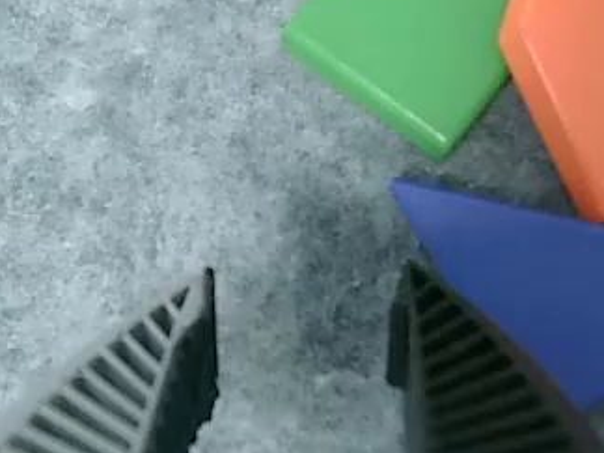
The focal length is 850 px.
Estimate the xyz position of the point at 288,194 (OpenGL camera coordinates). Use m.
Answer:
(-0.002, 0.005, -0.145)

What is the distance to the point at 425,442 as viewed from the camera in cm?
9.5

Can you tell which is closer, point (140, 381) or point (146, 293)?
point (140, 381)

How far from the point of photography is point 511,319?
126 millimetres

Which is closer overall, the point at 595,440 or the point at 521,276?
the point at 595,440

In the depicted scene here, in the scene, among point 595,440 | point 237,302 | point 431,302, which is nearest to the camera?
point 595,440

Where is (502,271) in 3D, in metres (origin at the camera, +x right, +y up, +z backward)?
(0.030, -0.007, -0.127)

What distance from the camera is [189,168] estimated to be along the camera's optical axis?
0.149 meters

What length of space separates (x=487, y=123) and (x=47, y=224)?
0.080 meters

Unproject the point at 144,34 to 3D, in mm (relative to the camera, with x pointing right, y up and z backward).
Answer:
(-29, 35, -153)

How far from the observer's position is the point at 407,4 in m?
0.132

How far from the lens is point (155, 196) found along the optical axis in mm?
150

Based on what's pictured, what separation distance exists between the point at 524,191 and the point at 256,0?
5.7 centimetres

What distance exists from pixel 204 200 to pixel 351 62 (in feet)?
0.119

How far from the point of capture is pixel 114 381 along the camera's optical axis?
0.104 m

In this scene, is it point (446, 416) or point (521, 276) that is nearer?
point (446, 416)

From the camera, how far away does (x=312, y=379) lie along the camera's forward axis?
14.1 centimetres

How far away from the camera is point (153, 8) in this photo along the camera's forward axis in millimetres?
153

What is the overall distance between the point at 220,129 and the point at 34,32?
4.2 centimetres

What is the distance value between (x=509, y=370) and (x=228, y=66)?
0.247 ft

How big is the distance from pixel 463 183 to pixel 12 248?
0.082 meters

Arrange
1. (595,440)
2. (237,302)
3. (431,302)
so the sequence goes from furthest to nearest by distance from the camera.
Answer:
(237,302) → (431,302) → (595,440)

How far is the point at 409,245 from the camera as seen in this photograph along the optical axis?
0.461 ft
